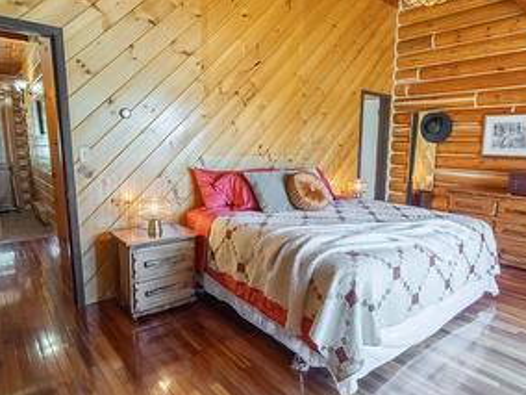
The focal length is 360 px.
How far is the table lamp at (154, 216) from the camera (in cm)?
313.0
